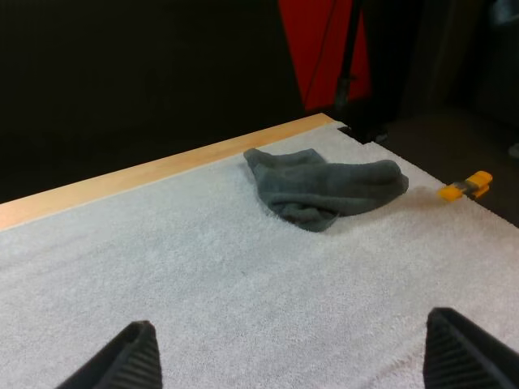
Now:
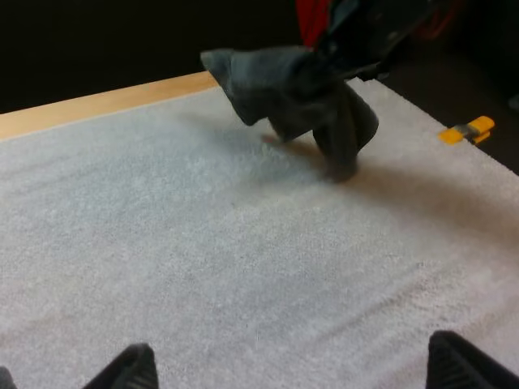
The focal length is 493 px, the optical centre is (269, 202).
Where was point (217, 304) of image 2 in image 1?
[231, 374]
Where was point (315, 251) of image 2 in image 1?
[325, 315]
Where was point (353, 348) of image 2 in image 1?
out of view
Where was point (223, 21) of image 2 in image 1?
[227, 94]
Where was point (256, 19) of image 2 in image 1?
[258, 90]
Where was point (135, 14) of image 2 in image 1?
[145, 94]
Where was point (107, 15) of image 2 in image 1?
[119, 98]
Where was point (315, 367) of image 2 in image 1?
out of view
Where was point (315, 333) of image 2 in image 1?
out of view
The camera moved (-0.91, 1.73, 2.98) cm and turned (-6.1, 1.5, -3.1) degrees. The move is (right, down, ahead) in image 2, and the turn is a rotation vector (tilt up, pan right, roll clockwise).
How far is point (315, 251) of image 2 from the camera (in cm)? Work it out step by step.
In image 1: (325, 315)
Lens distortion: small
Corrected for the turn = (325, 315) rotated by (6.1, -1.5, 3.1) degrees = (306, 263)
Shift in y = 263 - 251 = 12 px
Pixels from centre = 263 - 202 = 61 px
Depth = (focal length * move down - pixels from centre * move ahead) / shift = (493 * 1.73 - 61 * 2.98) / 12 = (852.89 - 181.78) / 12 = 671.11 / 12 = 55.9 cm
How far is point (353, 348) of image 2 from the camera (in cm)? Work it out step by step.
In image 1: out of view, so can't triangulate
Depth by eye ~ 47.7 cm
